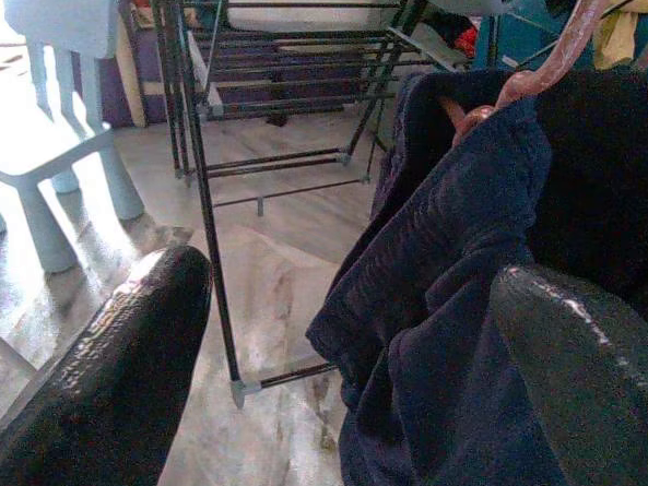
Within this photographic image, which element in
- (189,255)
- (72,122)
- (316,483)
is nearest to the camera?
(189,255)

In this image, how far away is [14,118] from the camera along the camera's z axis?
1.08m

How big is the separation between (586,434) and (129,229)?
126.0 cm

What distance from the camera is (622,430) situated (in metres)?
0.06

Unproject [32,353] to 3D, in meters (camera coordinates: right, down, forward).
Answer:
(-0.588, 0.223, 0.922)

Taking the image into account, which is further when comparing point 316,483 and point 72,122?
point 72,122

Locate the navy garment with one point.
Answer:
[433, 316]

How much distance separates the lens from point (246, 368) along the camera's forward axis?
93.0cm

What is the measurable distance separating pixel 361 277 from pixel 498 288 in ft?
0.52

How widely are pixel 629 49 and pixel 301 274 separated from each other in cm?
80.1

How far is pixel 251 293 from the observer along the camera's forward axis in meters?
1.07

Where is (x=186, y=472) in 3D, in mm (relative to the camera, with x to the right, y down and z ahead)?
(-240, 400, 790)

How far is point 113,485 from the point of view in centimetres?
6.5

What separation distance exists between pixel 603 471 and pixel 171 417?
7.0 cm

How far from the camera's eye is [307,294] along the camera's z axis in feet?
3.55

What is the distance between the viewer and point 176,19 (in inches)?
25.76

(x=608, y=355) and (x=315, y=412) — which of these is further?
(x=315, y=412)

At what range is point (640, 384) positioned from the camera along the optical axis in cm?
6.1
